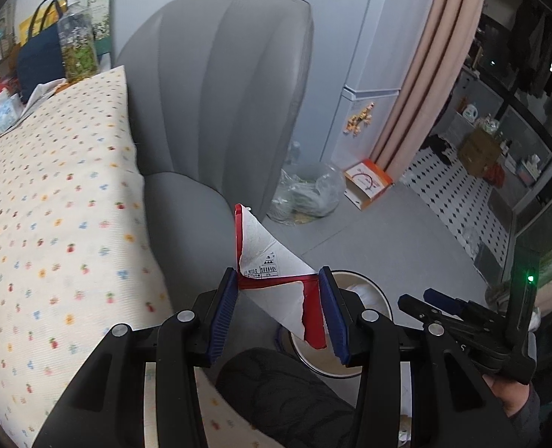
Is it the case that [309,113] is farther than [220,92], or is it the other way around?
[309,113]

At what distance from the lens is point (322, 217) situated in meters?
1.09

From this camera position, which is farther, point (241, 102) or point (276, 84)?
point (241, 102)

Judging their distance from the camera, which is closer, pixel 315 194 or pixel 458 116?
pixel 315 194

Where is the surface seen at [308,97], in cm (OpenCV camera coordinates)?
(14.2, -54.8, 88.4)

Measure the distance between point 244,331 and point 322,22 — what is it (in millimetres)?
1191

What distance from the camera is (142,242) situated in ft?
0.53

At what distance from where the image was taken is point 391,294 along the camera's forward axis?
3.000 ft

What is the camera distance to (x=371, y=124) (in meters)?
0.95

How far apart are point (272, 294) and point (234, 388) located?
23.9 cm

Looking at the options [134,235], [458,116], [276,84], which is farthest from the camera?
[458,116]

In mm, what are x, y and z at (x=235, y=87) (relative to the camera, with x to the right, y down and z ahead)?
(-72, -244, 356)

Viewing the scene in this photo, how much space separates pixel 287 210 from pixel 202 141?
57.0cm

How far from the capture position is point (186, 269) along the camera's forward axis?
16.96 inches

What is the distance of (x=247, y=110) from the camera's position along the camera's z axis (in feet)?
1.16

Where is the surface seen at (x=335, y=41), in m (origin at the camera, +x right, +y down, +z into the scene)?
(0.217, -0.662, 0.623)

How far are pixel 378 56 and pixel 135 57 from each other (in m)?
0.78

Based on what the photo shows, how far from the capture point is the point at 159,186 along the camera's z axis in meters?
0.53

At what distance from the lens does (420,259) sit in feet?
3.40

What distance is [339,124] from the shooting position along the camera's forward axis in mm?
841

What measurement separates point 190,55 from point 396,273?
3.740 ft

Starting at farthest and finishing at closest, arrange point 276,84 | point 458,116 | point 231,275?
1. point 458,116
2. point 276,84
3. point 231,275

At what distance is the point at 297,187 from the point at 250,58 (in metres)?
0.64
